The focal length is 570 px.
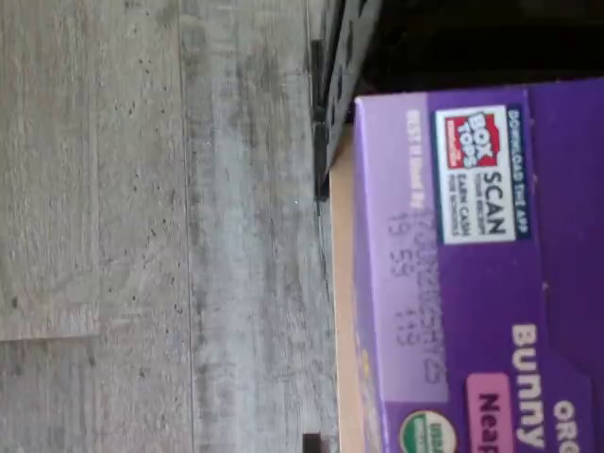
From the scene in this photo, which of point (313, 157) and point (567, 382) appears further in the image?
point (313, 157)

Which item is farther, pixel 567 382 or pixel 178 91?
pixel 178 91

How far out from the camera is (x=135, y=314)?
1.206 feet

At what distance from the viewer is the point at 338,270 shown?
1.003ft

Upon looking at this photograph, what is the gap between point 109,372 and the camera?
0.363 m

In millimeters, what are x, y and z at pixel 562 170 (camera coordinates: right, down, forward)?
(46, -12, 106)

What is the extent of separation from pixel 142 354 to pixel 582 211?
0.315 metres

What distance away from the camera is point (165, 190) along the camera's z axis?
1.234 ft

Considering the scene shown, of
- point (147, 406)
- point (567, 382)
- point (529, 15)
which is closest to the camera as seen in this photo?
point (567, 382)

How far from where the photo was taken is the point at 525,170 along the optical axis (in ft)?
0.347

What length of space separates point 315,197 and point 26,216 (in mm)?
188

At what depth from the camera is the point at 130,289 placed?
1.211 feet

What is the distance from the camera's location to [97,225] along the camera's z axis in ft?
1.220

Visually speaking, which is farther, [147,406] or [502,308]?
[147,406]

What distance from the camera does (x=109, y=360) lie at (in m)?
0.364

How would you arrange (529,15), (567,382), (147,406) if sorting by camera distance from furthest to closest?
(147,406) → (529,15) → (567,382)

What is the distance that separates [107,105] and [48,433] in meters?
0.213

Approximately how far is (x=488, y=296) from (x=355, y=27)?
0.096 m

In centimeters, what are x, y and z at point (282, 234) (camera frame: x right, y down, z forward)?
(-1.8, -0.2, 37.8)

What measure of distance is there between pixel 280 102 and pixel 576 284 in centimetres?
30.6

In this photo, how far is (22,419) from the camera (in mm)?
359

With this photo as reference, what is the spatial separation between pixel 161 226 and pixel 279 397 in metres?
0.135

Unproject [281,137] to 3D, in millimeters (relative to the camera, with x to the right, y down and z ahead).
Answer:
(-19, -67, 383)
